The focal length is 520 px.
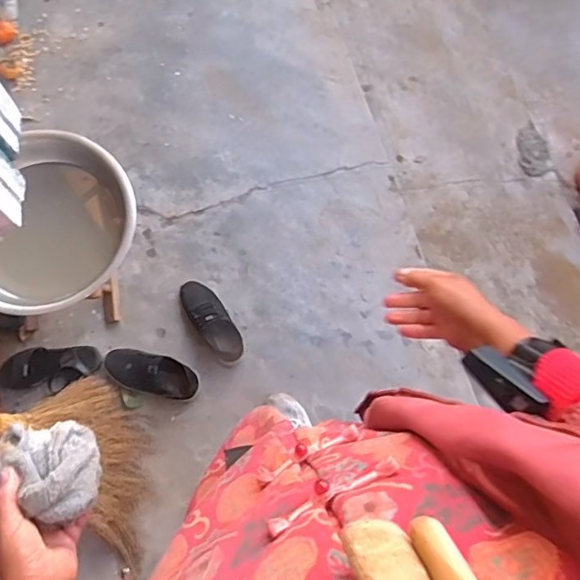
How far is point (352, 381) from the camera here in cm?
143.6

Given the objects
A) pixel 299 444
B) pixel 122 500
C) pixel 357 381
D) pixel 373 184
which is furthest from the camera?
pixel 373 184

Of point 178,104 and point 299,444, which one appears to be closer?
point 299,444

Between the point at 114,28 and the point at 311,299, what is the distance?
109.2 centimetres

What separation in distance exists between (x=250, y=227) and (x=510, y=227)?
0.897 meters

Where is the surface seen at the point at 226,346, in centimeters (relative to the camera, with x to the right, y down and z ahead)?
(-17.0, 14.5, 135.8)

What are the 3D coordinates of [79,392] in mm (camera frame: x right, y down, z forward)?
(-491, 238, 1175)

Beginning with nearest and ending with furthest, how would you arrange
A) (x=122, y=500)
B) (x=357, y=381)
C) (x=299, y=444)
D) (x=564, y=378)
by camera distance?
(x=299, y=444)
(x=564, y=378)
(x=122, y=500)
(x=357, y=381)

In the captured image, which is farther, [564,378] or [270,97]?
[270,97]

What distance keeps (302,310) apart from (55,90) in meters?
1.020

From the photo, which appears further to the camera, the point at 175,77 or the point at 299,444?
the point at 175,77

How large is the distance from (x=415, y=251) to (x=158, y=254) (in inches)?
29.27

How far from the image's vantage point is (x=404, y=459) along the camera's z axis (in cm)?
32.2

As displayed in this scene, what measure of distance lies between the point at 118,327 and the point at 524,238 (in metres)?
1.336

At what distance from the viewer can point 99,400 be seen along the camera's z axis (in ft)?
4.083

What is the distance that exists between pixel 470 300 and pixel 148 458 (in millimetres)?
1014

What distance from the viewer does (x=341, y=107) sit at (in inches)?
64.09

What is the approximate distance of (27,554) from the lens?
45.8cm

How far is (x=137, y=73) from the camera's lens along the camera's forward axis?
1.565 m

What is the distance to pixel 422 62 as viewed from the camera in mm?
1933

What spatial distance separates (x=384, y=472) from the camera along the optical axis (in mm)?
309

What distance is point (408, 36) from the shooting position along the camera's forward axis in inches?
77.16

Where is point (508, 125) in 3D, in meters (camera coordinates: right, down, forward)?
(0.759, -0.584, 1.885)
